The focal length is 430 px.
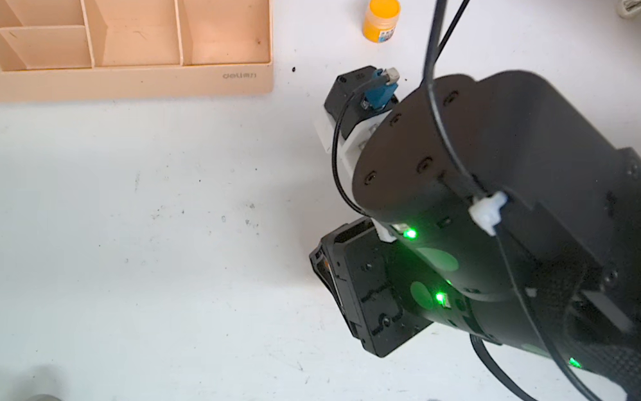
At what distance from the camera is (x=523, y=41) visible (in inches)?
19.05

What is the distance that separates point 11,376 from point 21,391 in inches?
0.54

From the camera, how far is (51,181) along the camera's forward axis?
370 millimetres

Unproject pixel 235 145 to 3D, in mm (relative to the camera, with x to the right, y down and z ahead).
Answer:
(-83, -49, 402)

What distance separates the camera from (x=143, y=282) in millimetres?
351

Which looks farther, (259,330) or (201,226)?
(201,226)

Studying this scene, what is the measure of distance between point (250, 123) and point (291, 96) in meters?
0.050

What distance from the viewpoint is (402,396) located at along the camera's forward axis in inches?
13.61

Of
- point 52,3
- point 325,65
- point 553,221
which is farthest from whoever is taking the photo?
point 325,65

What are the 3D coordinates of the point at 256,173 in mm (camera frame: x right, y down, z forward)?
(-61, -24, 395)

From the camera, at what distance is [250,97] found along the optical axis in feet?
1.385

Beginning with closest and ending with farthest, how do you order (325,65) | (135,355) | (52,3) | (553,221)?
(553,221)
(135,355)
(52,3)
(325,65)

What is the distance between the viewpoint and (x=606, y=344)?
134 mm

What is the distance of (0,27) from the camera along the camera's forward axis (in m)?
0.338

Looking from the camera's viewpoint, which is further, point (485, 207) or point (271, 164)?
point (271, 164)

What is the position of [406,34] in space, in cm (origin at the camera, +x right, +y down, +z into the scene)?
(9.0, -16.9, 47.2)

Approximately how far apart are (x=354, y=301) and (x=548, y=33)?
1.333 feet

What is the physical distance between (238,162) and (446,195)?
0.287 meters

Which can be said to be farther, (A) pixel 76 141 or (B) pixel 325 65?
(B) pixel 325 65

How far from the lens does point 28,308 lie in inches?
13.14

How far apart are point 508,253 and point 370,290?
0.112 m

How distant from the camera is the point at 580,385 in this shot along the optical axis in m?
0.150

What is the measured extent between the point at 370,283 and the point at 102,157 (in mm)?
283
